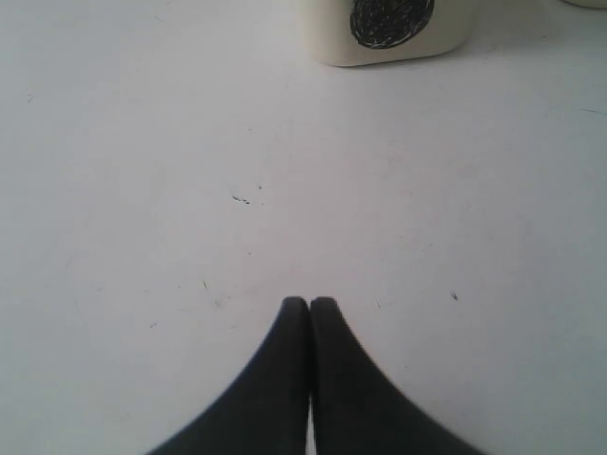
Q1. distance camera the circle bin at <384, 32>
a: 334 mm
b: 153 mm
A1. a

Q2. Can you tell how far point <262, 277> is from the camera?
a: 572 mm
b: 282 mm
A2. b

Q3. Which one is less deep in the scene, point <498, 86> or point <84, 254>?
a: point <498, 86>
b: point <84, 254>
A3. b

